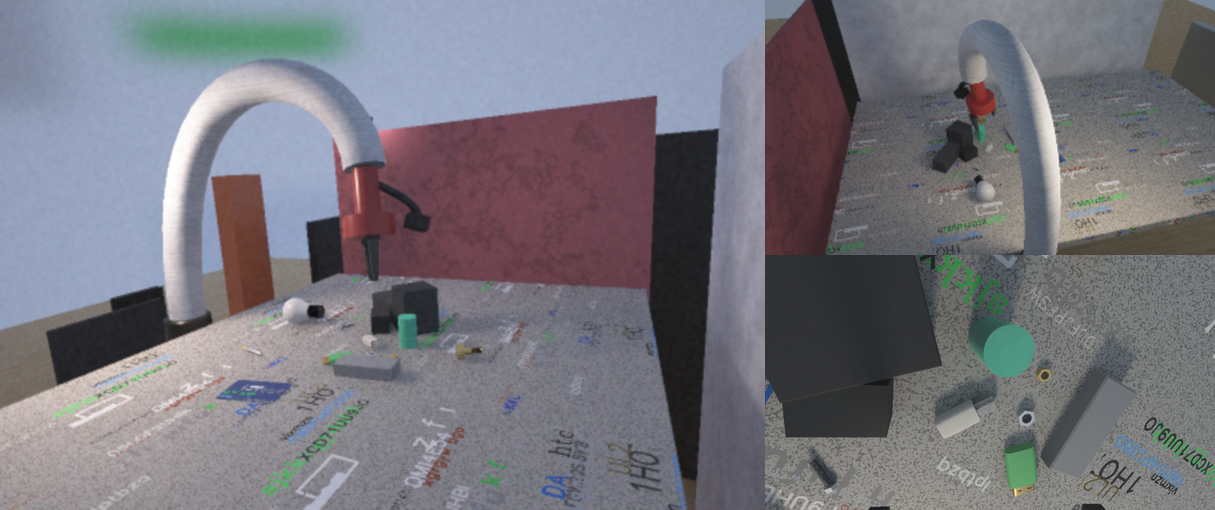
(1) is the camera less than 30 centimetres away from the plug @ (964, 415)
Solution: Yep.
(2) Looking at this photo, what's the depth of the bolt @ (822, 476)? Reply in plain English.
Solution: Judging by eye, the bolt @ (822, 476) is 18.1 centimetres from the camera.
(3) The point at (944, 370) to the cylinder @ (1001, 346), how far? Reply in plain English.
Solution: A straight line from the point at (944, 370) to the cylinder @ (1001, 346) would be 6.2 centimetres long.
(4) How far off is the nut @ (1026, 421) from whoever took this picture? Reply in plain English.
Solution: The scene depth at the nut @ (1026, 421) is 21.0 centimetres.
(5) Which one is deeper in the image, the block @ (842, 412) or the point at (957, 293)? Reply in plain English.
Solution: For the point at (957, 293) versus the block @ (842, 412), the deeper object is the point at (957, 293).
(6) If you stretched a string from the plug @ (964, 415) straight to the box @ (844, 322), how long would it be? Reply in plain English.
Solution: Measured in 3D, the distance from the plug @ (964, 415) to the box @ (844, 322) is 11.0 centimetres.
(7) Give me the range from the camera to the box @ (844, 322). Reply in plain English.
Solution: The distance between the lens and the box @ (844, 322) is 8.9 centimetres.
